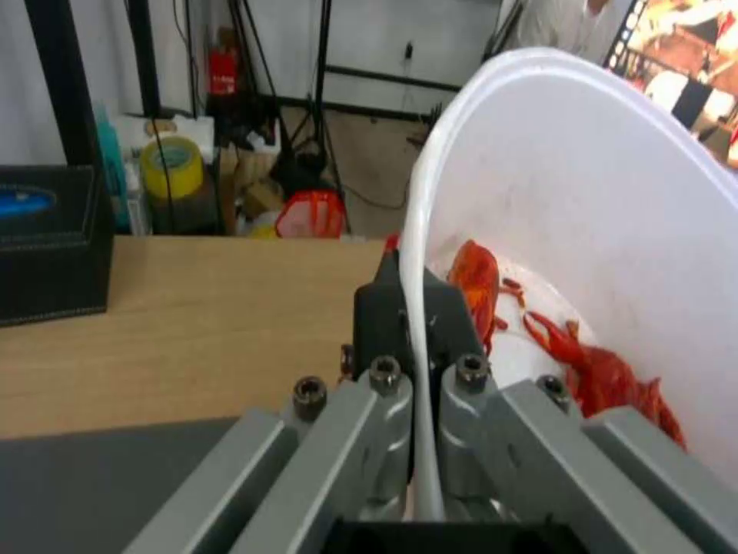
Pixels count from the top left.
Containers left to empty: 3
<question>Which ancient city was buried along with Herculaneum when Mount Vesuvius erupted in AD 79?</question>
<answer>Pompeii, in Italy</answer>
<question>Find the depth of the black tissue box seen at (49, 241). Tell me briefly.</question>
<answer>Close to 39.8 cm.</answer>
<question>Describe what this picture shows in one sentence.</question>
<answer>A gripper holds the rim of a container with red crayfish pieces inside, next to a wooden-looking table in a cluttered room.</answer>
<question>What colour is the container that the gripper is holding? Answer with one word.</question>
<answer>White</answer>
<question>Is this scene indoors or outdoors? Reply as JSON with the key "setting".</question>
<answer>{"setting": "indoors"}</answer>
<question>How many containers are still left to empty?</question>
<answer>There are 3 containers left to empty.</answer>
